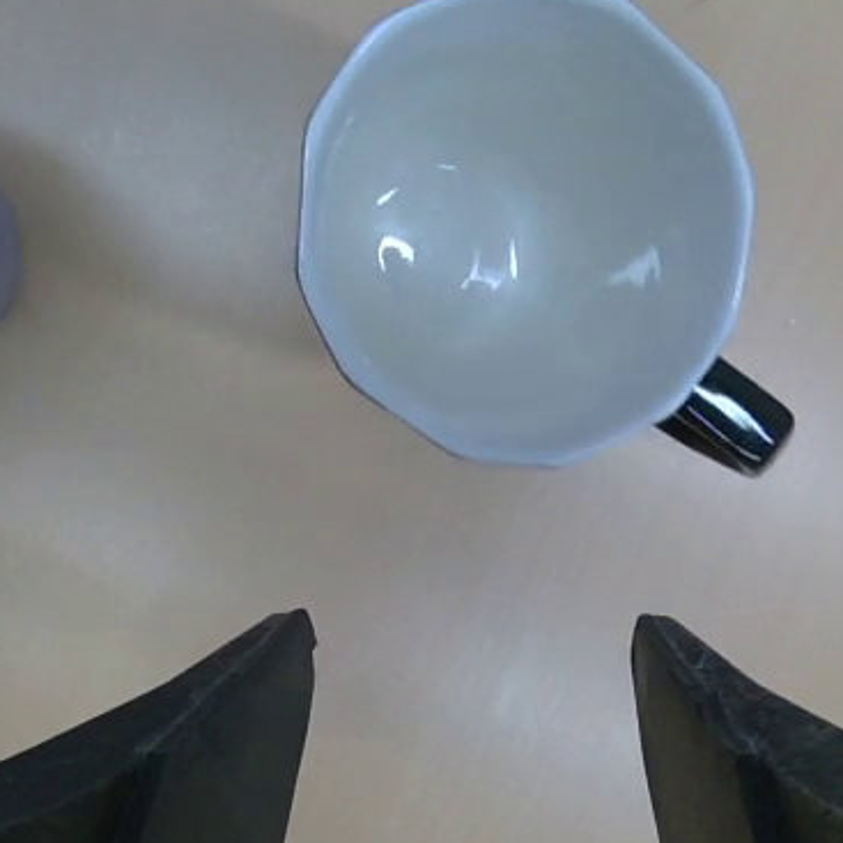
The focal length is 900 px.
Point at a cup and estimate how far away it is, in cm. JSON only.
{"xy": [524, 244], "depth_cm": 26.2}
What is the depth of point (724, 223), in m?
0.16
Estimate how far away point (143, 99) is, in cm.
23.4
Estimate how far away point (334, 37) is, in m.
0.24
